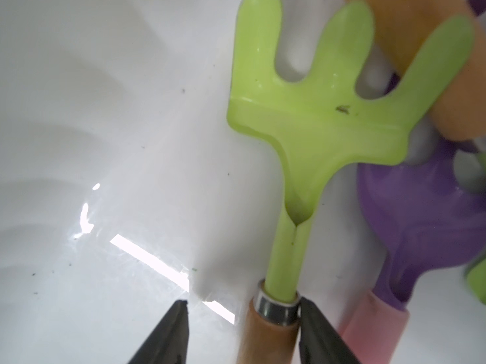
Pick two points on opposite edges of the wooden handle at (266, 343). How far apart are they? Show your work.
True span ≈ 2.2 cm
Edges: (242, 338), (293, 350)
Apparent span = sqrt((293 - 242)^2 + (350 - 338)^2) = 52 px
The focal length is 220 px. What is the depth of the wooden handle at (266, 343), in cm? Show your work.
Distance from the camera = focal length * true span / apparent span = 220 * 2.2 / 52 = 9.3 cm
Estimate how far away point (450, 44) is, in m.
0.065
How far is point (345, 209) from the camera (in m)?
0.101
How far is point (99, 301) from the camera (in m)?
0.107
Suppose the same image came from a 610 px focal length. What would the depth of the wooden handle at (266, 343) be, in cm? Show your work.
Distance from the camera = focal length * true span / apparent span = 610 * 2.2 / 52 = 25.8 cm
